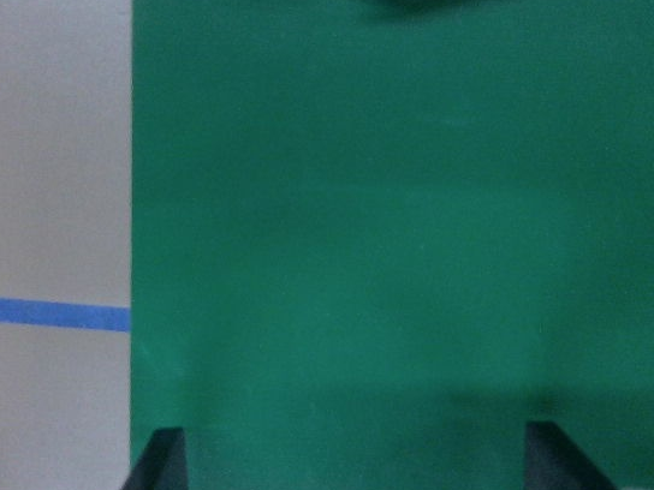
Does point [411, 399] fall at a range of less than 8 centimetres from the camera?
nope
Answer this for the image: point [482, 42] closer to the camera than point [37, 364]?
yep
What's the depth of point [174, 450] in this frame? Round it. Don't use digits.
fourteen centimetres
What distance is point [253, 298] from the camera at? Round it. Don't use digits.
fifteen centimetres
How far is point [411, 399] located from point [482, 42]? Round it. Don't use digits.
nine centimetres
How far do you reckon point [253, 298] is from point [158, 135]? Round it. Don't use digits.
five centimetres
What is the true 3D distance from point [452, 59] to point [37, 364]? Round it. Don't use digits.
nineteen centimetres
